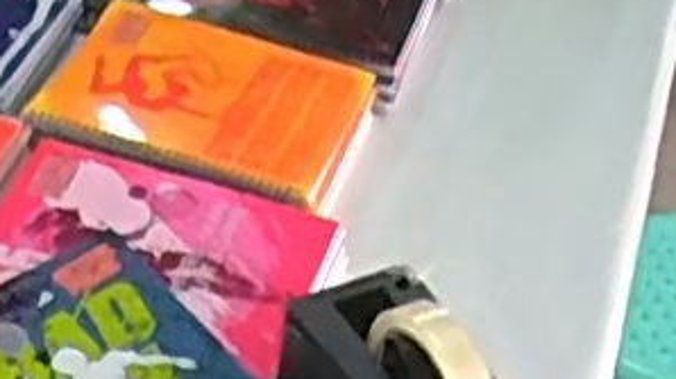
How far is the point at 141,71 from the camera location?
0.845m

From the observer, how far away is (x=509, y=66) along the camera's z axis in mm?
1016

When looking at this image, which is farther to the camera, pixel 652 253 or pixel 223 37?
pixel 652 253

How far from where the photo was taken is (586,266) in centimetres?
103.6

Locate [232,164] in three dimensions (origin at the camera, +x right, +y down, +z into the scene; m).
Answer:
(-0.062, -0.015, 0.777)

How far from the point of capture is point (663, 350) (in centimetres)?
107.2

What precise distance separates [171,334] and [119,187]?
4.95 inches

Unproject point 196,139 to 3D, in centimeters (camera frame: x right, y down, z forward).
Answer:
(-8.5, -3.0, 79.3)

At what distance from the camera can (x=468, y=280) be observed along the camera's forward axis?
3.271 feet

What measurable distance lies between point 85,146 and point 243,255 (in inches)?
5.03

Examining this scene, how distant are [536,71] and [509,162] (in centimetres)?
7.2

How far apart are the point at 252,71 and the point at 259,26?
0.037 m

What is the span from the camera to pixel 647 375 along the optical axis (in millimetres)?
1052

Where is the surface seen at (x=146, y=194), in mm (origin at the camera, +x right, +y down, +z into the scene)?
(-110, 3, 756)

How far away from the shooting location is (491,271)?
1.003 meters

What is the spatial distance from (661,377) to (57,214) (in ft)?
1.763

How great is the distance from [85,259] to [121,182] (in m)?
0.089

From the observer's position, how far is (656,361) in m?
1.064

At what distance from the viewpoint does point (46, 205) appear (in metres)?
0.744
